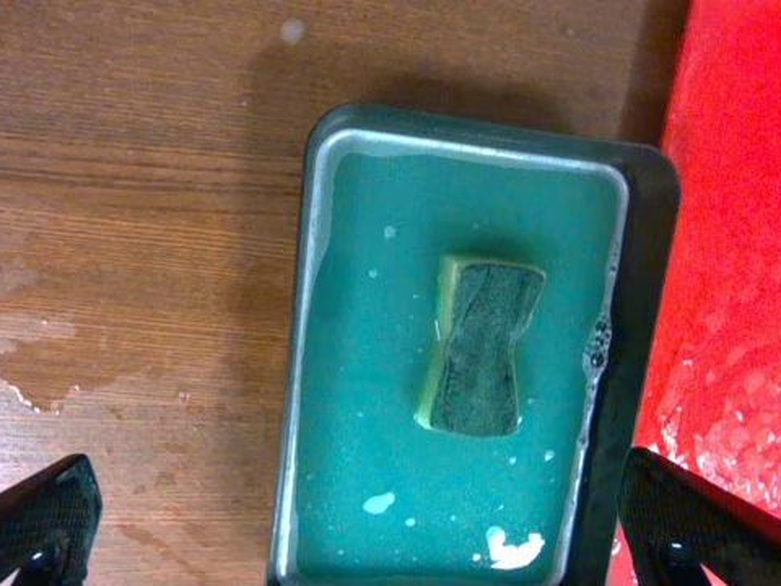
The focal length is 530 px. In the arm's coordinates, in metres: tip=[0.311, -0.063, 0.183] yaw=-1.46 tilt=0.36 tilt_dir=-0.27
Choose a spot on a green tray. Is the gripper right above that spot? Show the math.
Green tray: at (362, 546)
Spot straight below the gripper: (311, 316)
Error right in the picture ≈ 0.028 m
Error up in the picture ≈ -0.135 m
Picture right, in the arm's axes = (cos(yaw), sin(yaw)) = (cos(-1.46), sin(-1.46)) = (0.111, -0.994)
Picture up, in the arm's axes = (-sin(yaw), cos(yaw)) = (0.994, 0.111)
Move = error right × picture right + error up × picture up = 0.028 × (0.111, -0.994) + (-0.135) × (0.994, 0.111) = (-0.131, -0.043) m
Target = tip + move = (0.311, -0.063) + (-0.131, -0.043) = (0.180, -0.106) m
Length of the move = √((-0.131)² + (-0.043)²) = 0.138 m
Lined up (within 0.02 m)? 0.138 ≥ 0.02, so no
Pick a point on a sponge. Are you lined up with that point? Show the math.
Sponge: at (480, 345)
Spot straight below the gripper: (311, 316)
Error right in the picture ≈ 0.088 m
Error up in the picture ≈ -0.015 m
Picture right, in the arm's axes = (cos(yaw), sin(yaw)) = (cos(-1.46), sin(-1.46)) = (0.111, -0.994)
Picture up, in the arm's axes = (-sin(yaw), cos(yaw)) = (0.994, 0.111)
Move = error right × picture right + error up × picture up = 0.088 × (0.111, -0.994) + (-0.015) × (0.994, 0.111) = (-0.005, -0.089) m
Target = tip + move = (0.311, -0.063) + (-0.005, -0.089) = (0.306, -0.152) m
Length of the move = √((-0.005)² + (-0.089)²) = 0.089 m
Lined up (within 0.02 m)? 0.089 ≥ 0.02, so no
